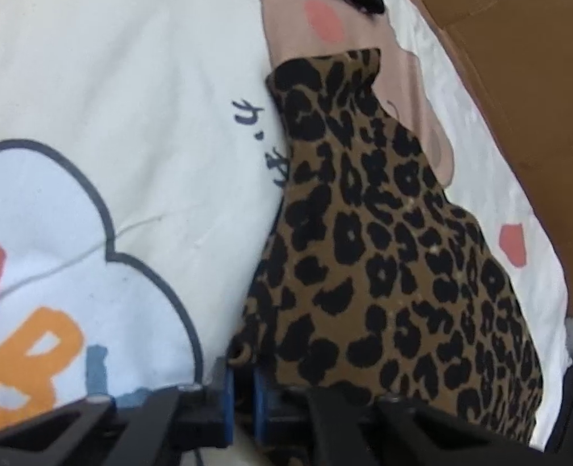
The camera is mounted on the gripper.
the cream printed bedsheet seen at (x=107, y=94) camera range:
15.7 centimetres.
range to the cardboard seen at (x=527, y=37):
43.1 centimetres.
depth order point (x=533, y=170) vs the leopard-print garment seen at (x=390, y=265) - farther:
Point (x=533, y=170).
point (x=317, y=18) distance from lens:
26.5 centimetres.
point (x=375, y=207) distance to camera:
22.2 centimetres.
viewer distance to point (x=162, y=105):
17.3 centimetres.
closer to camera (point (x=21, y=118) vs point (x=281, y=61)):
Point (x=21, y=118).
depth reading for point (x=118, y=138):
15.6 centimetres.
